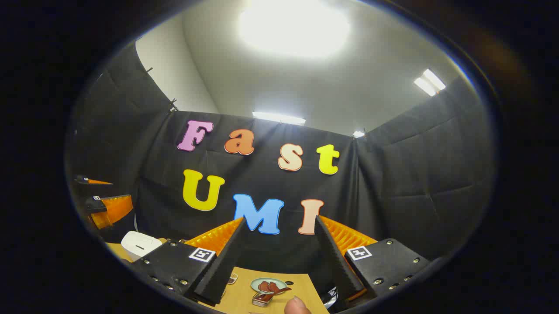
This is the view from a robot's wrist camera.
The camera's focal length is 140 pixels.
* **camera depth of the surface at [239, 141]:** 103.4cm.
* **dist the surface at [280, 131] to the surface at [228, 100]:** 243.7cm.
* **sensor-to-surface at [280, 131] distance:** 113.8cm.
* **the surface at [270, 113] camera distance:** 311.3cm.
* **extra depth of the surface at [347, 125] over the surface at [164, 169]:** 218.4cm.
